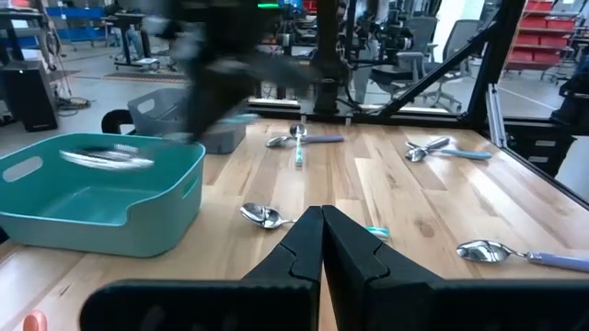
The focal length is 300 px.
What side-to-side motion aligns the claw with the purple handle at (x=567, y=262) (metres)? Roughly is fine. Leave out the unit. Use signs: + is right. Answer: 0.28
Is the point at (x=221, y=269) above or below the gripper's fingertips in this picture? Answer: below
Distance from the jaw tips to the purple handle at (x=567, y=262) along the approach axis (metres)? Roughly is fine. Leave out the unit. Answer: 0.17
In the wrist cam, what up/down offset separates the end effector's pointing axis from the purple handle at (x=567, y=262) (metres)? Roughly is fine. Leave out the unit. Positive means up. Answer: -0.15
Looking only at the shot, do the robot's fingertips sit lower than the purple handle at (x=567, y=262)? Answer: no
